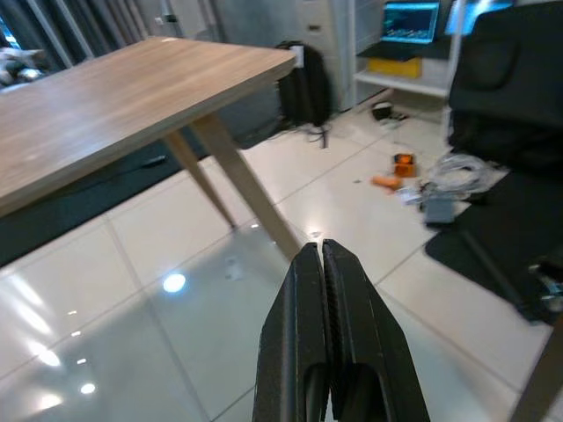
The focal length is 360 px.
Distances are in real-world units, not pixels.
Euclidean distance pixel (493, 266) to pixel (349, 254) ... 996 mm
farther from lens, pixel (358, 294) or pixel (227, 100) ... pixel (227, 100)
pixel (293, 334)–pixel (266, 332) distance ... 8 mm
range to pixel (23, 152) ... 472 mm
